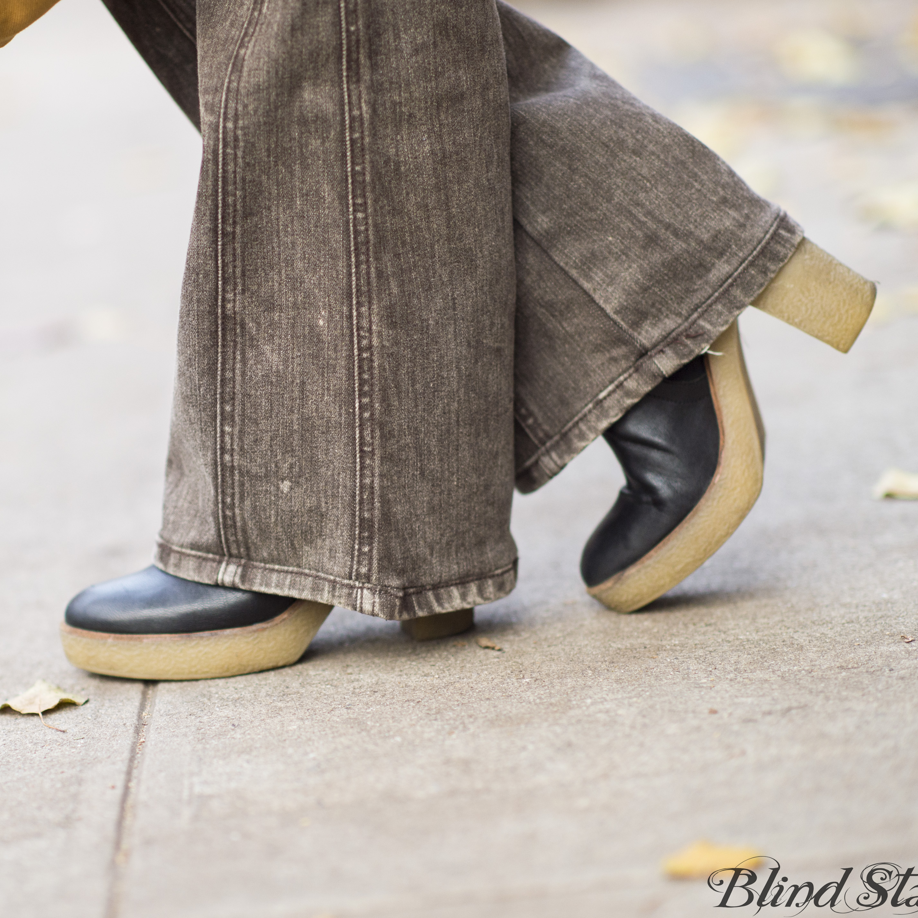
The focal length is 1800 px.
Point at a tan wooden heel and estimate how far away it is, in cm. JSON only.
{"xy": [819, 296], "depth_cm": 106.8}
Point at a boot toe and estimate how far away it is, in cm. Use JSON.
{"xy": [168, 605], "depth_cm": 109.8}
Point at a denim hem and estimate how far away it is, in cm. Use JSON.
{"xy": [335, 586], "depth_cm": 106.3}
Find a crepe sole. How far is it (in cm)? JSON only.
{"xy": [718, 494], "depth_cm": 108.8}
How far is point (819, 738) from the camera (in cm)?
93.4
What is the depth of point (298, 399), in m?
1.045
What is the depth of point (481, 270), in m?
1.043
